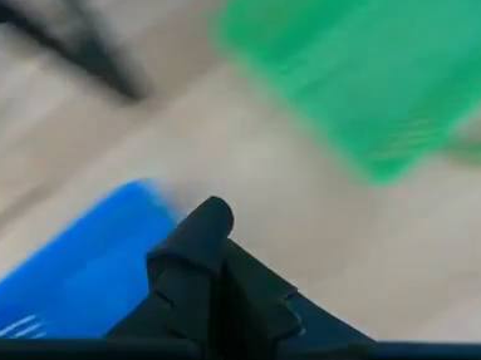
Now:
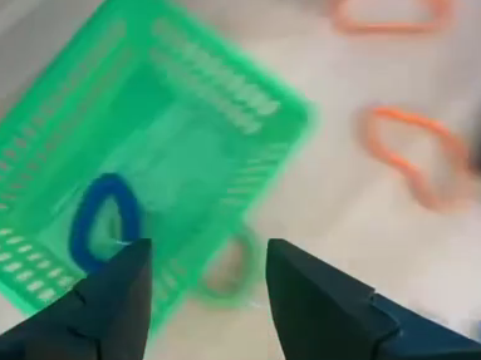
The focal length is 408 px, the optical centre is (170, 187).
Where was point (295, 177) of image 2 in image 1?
out of view
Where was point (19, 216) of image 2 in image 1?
[274, 53]
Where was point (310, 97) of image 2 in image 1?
out of view
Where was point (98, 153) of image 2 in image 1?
out of view
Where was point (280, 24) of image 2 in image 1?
out of view
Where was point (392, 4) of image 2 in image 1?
out of view
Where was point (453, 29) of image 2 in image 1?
out of view
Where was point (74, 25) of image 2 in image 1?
out of view
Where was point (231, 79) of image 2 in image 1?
out of view
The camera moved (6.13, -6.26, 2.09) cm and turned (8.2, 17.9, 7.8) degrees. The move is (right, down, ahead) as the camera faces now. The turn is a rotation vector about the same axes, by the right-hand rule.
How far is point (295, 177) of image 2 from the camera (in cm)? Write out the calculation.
In image 1: out of view, so can't triangulate
Depth by eye ≈ 24.6 cm
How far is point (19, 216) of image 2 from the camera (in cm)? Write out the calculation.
In image 1: (274, 53)
Lens distortion: small
Corrected for the turn = (274, 53) rotated by (-8.2, -17.9, -7.8) degrees = (129, 114)
Shift in x = 129 - 19 = 110 px
Pixels from centre = 129 - 170 = -41 px
Depth = (focal length × move right - pixels from centre × move ahead) / shift = (408 × 6.13 - (-41) × 2.09) / 110 = (2501.04 - (-85.69)) / 110 = 2586.73 / 110 = 23.5 cm
